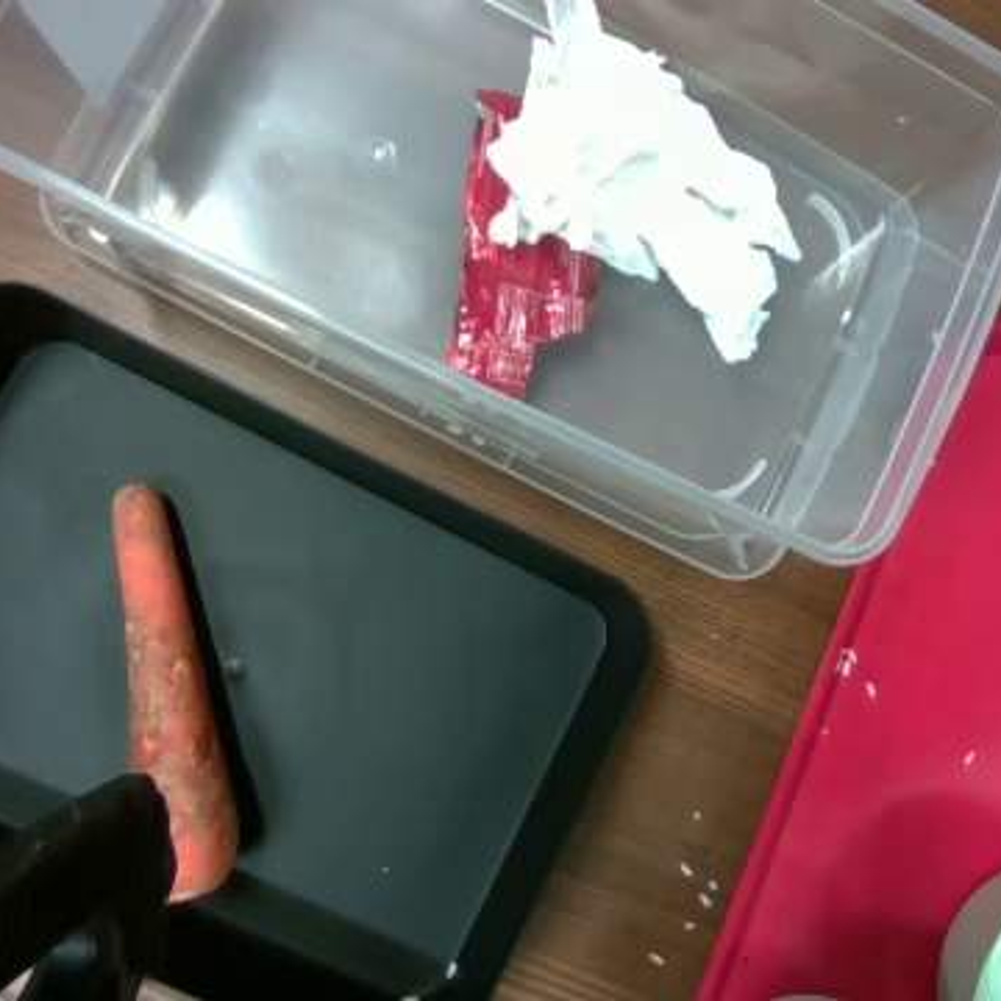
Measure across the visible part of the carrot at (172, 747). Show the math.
True size: about 14.2 cm
Opposite edges: (114, 495), (206, 891)
Apparent size = sqrt((206 - 114)^2 + (891 - 495)^2) = 407 px
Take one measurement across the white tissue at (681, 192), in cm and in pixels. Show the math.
True size: about 12.6 cm
Opposite edges: (523, 111), (798, 252)
Apparent size = sqrt((798 - 523)^2 + (252 - 111)^2) = 309 px
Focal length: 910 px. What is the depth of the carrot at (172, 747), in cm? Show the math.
Depth = focal length * true size / apparent size = 910 * 14.2 / 407 = 31.7 cm
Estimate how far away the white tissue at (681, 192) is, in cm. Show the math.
Depth = focal length * true size / apparent size = 910 * 12.6 / 309 = 37.1 cm
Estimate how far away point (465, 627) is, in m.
0.356
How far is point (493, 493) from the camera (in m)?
0.363
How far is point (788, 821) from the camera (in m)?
0.371
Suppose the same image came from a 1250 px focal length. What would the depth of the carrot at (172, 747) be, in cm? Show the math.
Depth = focal length * true size / apparent size = 1250 * 14.2 / 407 = 43.6 cm
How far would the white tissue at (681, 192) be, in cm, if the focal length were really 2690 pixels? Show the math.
Depth = focal length * true size / apparent size = 2690 * 12.6 / 309 = 109.7 cm
